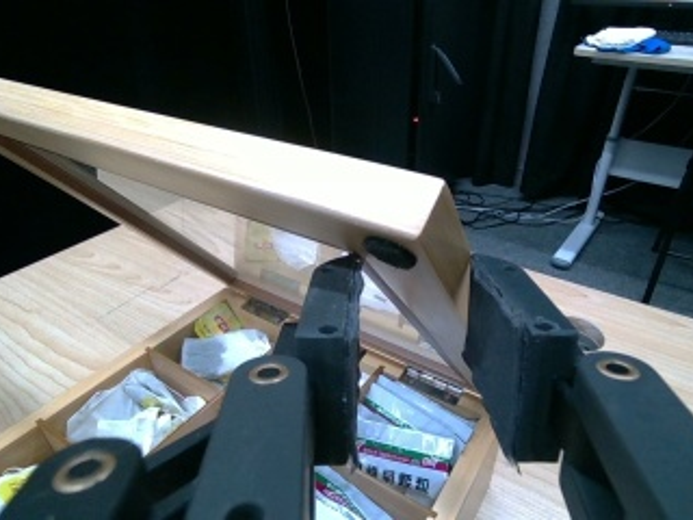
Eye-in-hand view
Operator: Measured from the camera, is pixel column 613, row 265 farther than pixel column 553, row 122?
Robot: No.
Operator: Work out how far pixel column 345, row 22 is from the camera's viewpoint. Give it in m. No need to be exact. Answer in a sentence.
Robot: The camera sees pixel column 345, row 22 at a depth of 1.8 m.
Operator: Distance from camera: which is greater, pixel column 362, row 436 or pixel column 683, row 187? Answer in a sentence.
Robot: Comparing pixel column 683, row 187 and pixel column 362, row 436, the more distant object is pixel column 683, row 187.
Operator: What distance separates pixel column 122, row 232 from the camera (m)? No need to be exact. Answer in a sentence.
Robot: From where the picture was taken, pixel column 122, row 232 is about 0.6 m away.
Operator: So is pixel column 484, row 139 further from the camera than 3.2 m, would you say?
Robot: No.
